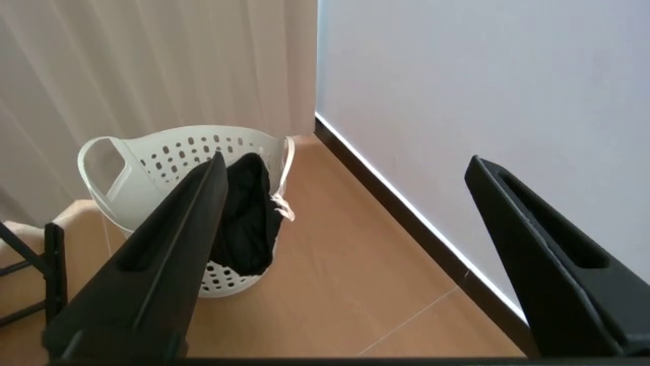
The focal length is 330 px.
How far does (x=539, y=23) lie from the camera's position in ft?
1.791

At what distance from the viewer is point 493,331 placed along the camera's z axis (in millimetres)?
854

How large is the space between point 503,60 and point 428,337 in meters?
0.663

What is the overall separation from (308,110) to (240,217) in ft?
2.411

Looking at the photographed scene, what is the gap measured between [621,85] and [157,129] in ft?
3.590

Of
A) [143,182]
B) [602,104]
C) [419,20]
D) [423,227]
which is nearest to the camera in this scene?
[602,104]

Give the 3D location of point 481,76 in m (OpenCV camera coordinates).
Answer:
(0.319, -0.215, 0.668)

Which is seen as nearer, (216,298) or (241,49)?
(216,298)

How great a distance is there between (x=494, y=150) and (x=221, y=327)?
77.1cm

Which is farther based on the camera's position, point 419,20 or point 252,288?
point 252,288

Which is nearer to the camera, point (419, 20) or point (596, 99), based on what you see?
point (596, 99)

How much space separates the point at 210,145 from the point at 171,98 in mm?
223

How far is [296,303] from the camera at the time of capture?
89.3cm

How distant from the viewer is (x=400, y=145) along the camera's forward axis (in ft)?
3.174

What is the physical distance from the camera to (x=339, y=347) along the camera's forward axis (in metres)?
0.817

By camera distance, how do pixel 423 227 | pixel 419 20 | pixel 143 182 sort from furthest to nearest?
pixel 423 227
pixel 143 182
pixel 419 20

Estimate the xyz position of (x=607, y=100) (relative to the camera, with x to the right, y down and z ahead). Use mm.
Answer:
(434, -127, 504)

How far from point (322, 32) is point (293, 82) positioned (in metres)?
0.203

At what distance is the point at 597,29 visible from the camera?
1.590 feet

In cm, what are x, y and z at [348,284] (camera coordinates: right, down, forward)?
(7.0, 28.5, 93.8)

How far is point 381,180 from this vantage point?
1.113m

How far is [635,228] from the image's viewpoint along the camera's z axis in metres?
0.534

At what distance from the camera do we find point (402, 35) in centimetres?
80.9
